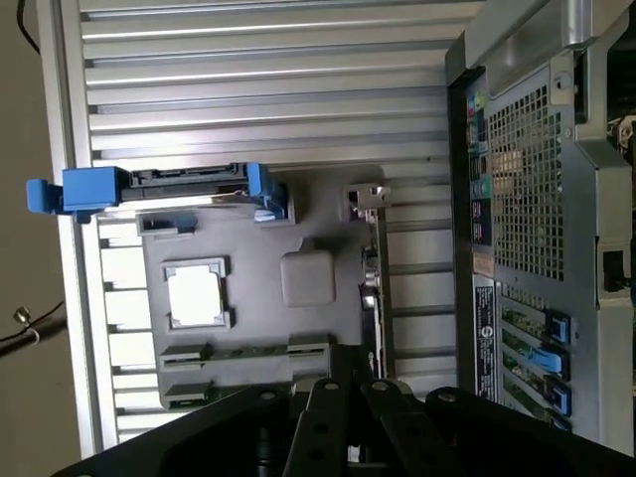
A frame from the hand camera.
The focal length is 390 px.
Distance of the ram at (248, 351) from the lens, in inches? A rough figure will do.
14 in

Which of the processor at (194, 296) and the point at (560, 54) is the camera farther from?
the processor at (194, 296)

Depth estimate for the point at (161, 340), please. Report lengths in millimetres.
352 mm

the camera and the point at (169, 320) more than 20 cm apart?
yes

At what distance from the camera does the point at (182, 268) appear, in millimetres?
336 mm

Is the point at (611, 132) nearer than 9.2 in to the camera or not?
no

